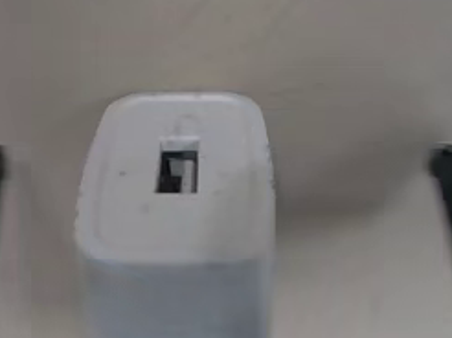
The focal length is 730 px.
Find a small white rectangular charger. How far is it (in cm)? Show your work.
Pixel: (171, 315)
Edge pixels: (85, 308), (269, 308)
Size in the image = 269 - 85 = 184 px
Physical size: about 2.1 cm
Distance = focal length * physical size / size in the image = 730 * 2.1 / 184 = 8.3 cm
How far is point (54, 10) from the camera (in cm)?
9.8
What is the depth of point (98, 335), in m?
0.083
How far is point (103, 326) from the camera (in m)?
0.082
